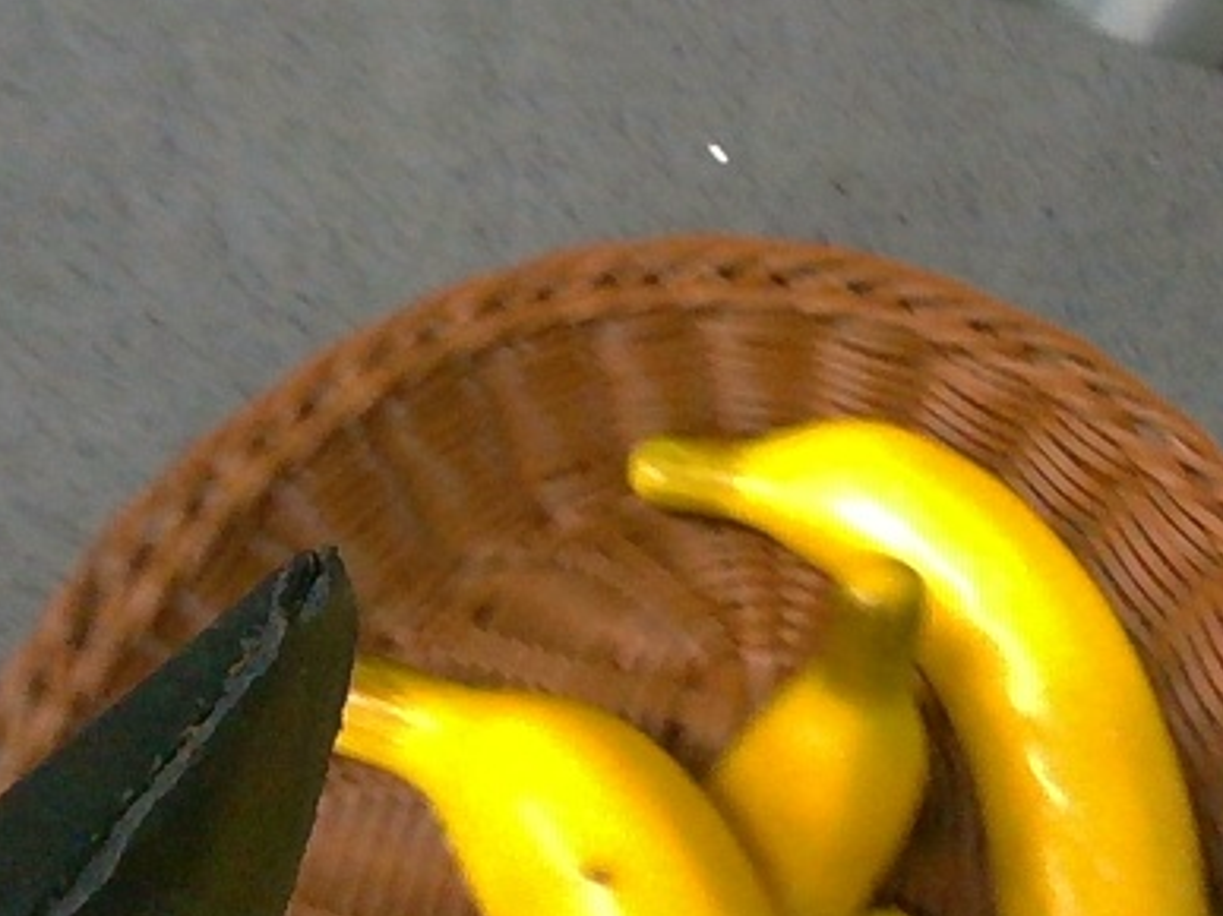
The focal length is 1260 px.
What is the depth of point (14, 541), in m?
0.282
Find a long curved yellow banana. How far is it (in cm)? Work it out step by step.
Position in the image: (611, 879)
Edges: (483, 914), (687, 776)
Size in pixels = sqrt((687 - 483)^2 + (914 - 776)^2) = 246 px
Physical size ≈ 3.8 cm
Depth = focal length * physical size / size in pixels = 1260 * 3.8 / 246 = 19.5 cm
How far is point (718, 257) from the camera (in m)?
0.271
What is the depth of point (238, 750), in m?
0.081
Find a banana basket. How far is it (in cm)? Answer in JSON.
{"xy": [450, 443], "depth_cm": 26.8}
